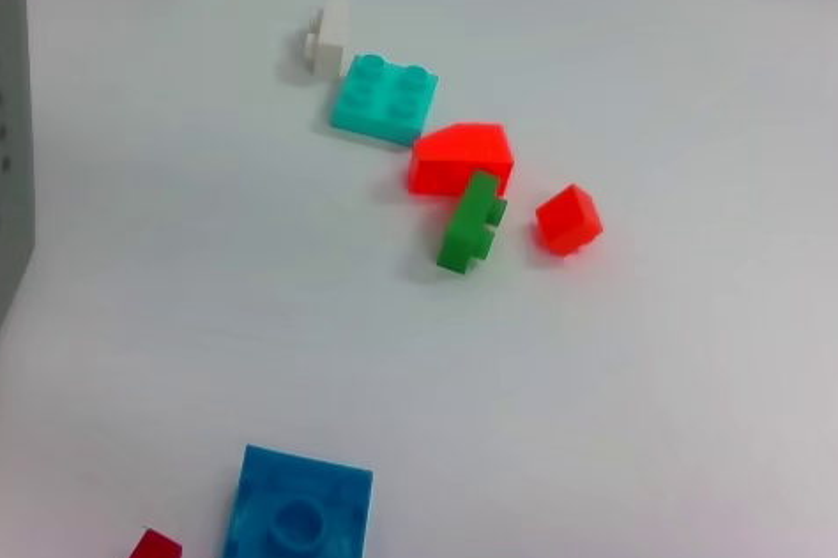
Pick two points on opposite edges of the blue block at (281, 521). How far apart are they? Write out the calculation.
Actual size ≈ 3.1 cm
Edge pixels: (230, 514), (365, 533)
Size in pixels = √((365 - 230)² + (533 - 514)²) = 136 px
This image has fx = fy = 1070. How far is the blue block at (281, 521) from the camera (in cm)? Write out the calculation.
Distance = focal length × actual size / size in pixels = 1070 × 3.1 / 136 = 24.4 cm
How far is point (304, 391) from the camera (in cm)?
28.9
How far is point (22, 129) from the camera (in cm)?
26.3
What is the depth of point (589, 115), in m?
0.38
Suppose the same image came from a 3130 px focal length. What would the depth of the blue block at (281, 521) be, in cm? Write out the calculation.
Distance = focal length × actual size / size in pixels = 3130 × 3.1 / 136 = 71.3 cm
